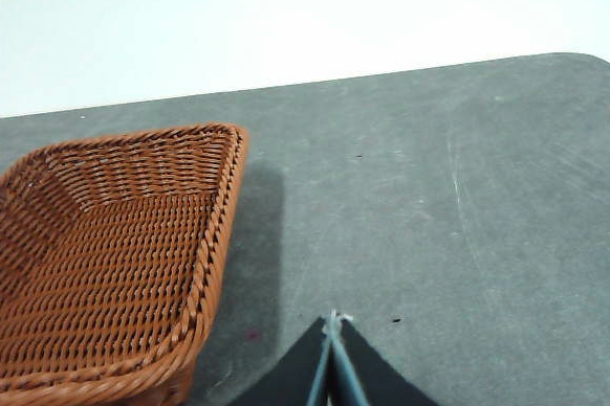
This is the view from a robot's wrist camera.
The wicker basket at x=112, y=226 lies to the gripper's left.
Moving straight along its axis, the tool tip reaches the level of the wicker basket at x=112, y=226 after 253 mm.
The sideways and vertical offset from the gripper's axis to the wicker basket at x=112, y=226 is 184 mm left and 62 mm down.
